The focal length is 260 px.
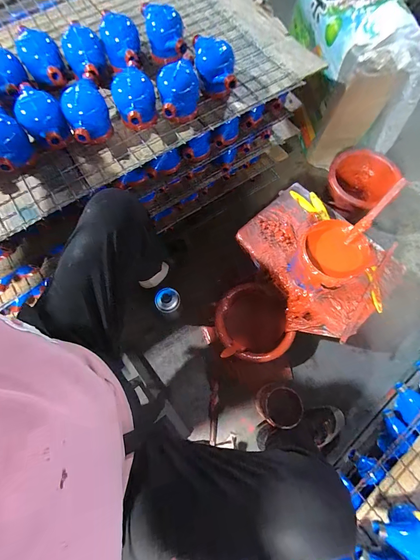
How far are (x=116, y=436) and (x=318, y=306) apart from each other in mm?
525

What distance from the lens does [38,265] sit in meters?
0.616

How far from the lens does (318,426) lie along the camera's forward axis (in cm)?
69.0

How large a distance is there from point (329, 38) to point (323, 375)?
1.002m

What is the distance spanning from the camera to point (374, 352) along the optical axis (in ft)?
2.609

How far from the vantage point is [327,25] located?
0.791m

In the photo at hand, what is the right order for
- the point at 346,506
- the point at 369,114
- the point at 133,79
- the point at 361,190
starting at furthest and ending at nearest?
the point at 361,190 → the point at 369,114 → the point at 133,79 → the point at 346,506

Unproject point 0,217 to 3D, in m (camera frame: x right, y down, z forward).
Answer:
(-0.395, -0.118, 0.498)

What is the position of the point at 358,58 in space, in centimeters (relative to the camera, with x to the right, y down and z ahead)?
(38.7, -57.7, 68.8)

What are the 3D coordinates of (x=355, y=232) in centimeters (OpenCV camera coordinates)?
(32.0, -10.5, 58.2)

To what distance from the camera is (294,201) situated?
76.9 centimetres

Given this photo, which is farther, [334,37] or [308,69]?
[334,37]

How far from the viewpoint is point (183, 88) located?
1.765 ft

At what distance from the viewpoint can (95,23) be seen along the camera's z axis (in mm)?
740

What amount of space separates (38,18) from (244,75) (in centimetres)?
54.4

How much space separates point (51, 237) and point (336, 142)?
1.001 m

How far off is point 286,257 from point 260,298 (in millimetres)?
167

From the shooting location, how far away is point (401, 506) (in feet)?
1.683

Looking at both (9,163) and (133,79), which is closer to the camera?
(9,163)

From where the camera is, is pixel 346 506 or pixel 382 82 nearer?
pixel 346 506

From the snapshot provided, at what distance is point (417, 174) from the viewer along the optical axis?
1.079 m

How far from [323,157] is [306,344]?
75.0 cm

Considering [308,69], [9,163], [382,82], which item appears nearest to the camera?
[9,163]
